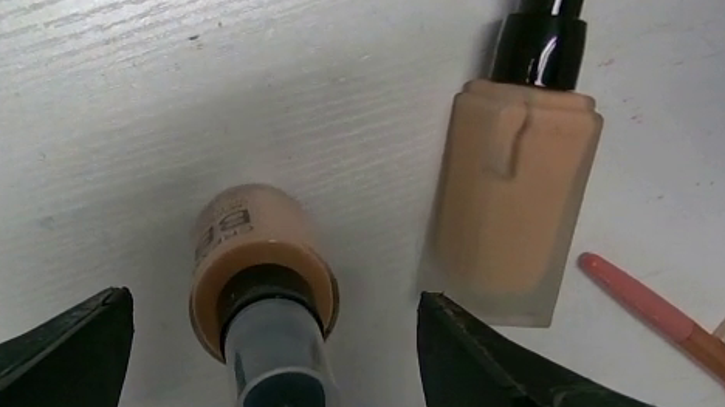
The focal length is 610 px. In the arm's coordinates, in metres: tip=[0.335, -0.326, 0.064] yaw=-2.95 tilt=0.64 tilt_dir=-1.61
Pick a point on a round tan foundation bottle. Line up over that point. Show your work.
Round tan foundation bottle: at (264, 273)
Spot straight below the gripper: (271, 303)
Offset right in the picture ≈ -0.003 m
Offset up in the picture ≈ 0.011 m
Picture right, in the arm's axes = (cos(yaw), sin(yaw)) = (cos(-2.95), sin(-2.95)) = (-0.982, -0.190)
Picture up, in the arm's axes = (-sin(yaw), cos(yaw)) = (0.190, -0.982)
Move = offset right × picture right + offset up × picture up = -0.003 × (-0.982, -0.190) + 0.011 × (0.190, -0.982) = (0.005, -0.010) m
Target = tip + move = (0.335, -0.326) + (0.005, -0.010) = (0.340, -0.336) m
Length of the move = √(0.005² + (-0.010)²) = 0.011 m
Lined up before the move (within 0.02 m)? 0.011 < 0.02, so yes
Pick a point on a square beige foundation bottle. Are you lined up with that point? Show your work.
Square beige foundation bottle: at (516, 206)
Spot straight below the gripper: (271, 303)
Offset right in the picture ≈ 0.072 m
Offset up in the picture ≈ 0.018 m
Picture right, in the arm's axes = (cos(yaw), sin(yaw)) = (cos(-2.95), sin(-2.95)) = (-0.982, -0.190)
Picture up, in the arm's axes = (-sin(yaw), cos(yaw)) = (0.190, -0.982)
Move = offset right × picture right + offset up × picture up = 0.072 × (-0.982, -0.190) + 0.018 × (0.190, -0.982) = (-0.067, -0.031) m
Target = tip + move = (0.335, -0.326) + (-0.067, -0.031) = (0.268, -0.357) m
Length of the move = √((-0.067)² + (-0.031)²) = 0.074 m
Lined up (within 0.02 m)? 0.074 ≥ 0.02, so no
